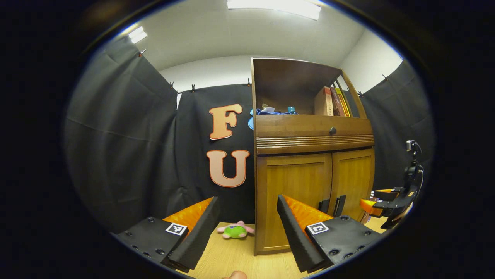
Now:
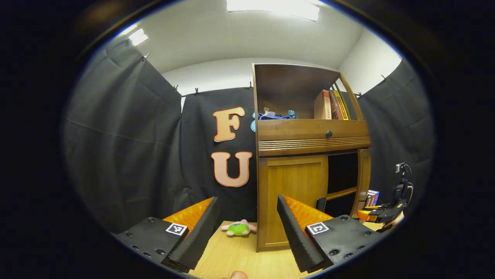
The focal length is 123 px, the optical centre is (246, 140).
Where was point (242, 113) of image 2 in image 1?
[239, 110]
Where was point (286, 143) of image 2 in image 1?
[286, 140]
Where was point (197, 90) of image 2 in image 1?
[193, 87]
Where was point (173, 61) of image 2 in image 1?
[171, 58]
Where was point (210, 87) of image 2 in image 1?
[207, 84]
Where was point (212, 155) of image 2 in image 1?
[208, 153]
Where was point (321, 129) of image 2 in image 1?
[324, 126]
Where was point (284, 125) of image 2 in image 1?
[285, 121]
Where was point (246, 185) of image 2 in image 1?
[243, 186]
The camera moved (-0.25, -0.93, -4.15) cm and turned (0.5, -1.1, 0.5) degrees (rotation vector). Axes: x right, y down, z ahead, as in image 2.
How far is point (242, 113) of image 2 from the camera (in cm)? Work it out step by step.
Same point in image 1: (239, 110)
Lens distortion: too large to triangulate
Depth: about 104.3 cm
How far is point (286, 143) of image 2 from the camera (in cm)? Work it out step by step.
Same point in image 1: (286, 140)
Lens distortion: small
Corrected for the turn = (286, 140) rotated by (-0.5, 1.1, -0.5) degrees = (289, 141)
Shift in x = 289 - 286 = 3 px, too small to triangulate
Depth: about 43.9 cm
